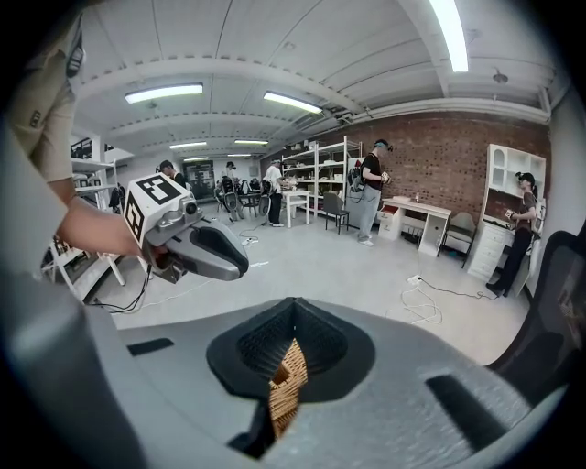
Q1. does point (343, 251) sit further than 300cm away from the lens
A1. no

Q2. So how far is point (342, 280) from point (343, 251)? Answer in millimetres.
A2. 708mm

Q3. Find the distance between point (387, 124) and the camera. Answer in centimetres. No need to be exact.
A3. 222cm

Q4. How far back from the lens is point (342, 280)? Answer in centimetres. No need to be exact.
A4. 147cm

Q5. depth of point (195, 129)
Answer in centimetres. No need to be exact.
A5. 319cm

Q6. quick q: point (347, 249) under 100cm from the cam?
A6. no

